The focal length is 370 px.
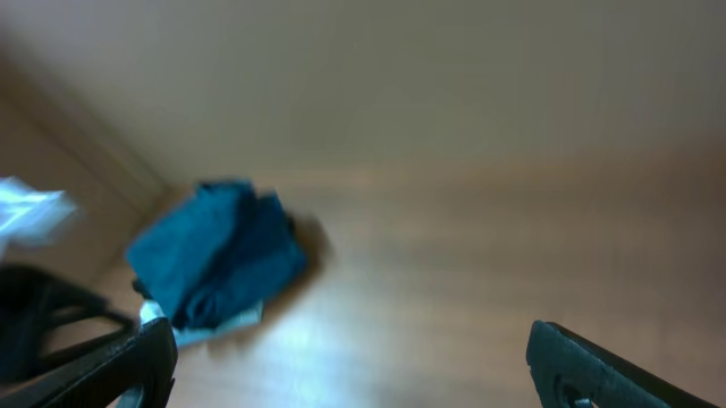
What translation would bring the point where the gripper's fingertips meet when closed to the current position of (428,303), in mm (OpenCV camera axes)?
(99, 110, 435)

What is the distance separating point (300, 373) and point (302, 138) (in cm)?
44.7

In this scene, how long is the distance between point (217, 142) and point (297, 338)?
1.664 feet

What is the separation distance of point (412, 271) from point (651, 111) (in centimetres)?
41.3

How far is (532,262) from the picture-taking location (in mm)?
512

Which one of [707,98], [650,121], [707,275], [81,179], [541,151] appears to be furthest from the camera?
[81,179]

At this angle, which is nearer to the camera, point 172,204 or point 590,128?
point 590,128

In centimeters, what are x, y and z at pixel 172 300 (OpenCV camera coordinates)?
(-29.4, 15.5, 57.6)

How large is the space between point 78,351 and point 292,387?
0.32 m

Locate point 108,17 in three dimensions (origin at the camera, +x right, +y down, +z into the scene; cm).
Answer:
(-45.4, -33.5, 65.8)

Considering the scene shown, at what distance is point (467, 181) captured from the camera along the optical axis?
25.61 inches

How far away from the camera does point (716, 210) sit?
466 millimetres

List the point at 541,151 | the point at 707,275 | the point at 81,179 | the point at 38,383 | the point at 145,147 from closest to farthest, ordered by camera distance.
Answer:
the point at 38,383, the point at 707,275, the point at 541,151, the point at 81,179, the point at 145,147

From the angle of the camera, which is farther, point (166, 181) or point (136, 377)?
point (166, 181)

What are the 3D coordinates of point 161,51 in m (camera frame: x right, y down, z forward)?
(-0.373, -0.285, 0.687)

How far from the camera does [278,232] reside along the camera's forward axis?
64.4cm

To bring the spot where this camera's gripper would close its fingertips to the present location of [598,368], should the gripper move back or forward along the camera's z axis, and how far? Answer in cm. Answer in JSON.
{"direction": "back", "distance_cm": 2.5}

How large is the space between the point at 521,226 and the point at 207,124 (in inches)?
26.49

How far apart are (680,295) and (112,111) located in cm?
111.4

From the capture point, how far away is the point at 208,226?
1.953ft

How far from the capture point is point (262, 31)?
594 mm

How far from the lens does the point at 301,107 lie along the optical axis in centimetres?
69.9

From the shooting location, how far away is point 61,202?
0.30 metres

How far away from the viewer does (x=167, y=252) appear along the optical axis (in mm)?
609

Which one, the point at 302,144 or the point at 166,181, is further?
the point at 166,181

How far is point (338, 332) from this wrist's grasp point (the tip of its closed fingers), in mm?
486

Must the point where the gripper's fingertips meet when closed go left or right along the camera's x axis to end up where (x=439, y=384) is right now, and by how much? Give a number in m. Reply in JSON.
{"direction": "right", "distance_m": 0.099}
